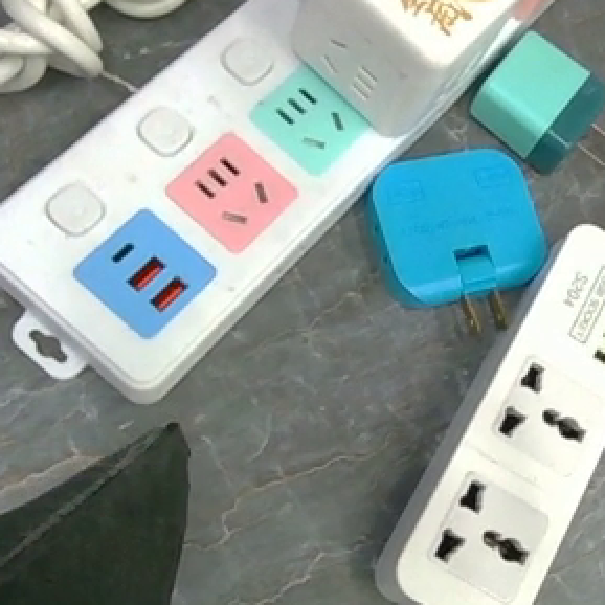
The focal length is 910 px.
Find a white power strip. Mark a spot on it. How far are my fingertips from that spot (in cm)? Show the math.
Where the fingertips would meet: at (425, 448), depth ~ 14.9 cm
White power strip: at (86, 239), depth ~ 29.7 cm
Ahead = object depth - fingertip depth = 29.7 - 14.9 = 14.8 cm
Right of the fingertips ~ -11.3 cm
Down from the fingertips ~ -5.0 cm
Straight-line distance = sqrt(ahead**2 + right**2 + down**2) = sqrt(14.8**2 + (-11.3)**2 + (-5.0)**2) = 19.3 cm
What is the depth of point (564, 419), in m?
0.332
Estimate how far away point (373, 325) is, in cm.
35.0
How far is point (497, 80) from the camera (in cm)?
36.6
